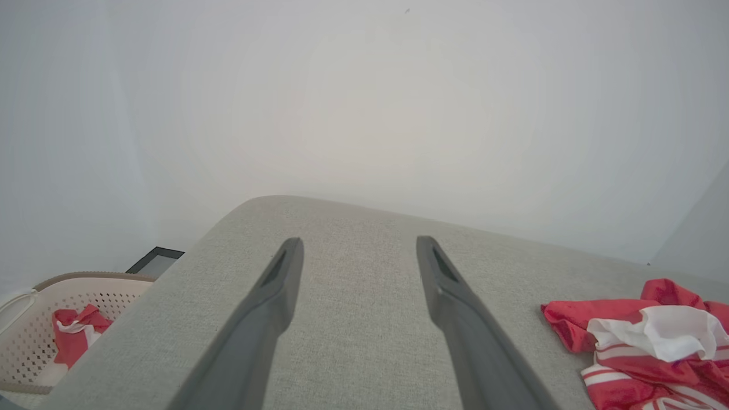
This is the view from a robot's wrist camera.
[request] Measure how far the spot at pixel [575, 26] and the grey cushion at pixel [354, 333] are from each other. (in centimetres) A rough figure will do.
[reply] 62 centimetres
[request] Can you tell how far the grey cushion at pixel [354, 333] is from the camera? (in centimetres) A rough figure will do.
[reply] 29 centimetres
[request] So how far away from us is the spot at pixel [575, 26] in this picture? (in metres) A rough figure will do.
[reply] 0.48 metres
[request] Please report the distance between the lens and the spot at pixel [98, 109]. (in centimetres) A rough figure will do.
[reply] 54 centimetres
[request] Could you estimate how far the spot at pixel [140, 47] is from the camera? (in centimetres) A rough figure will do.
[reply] 53 centimetres
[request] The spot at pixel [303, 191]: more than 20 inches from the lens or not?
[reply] yes
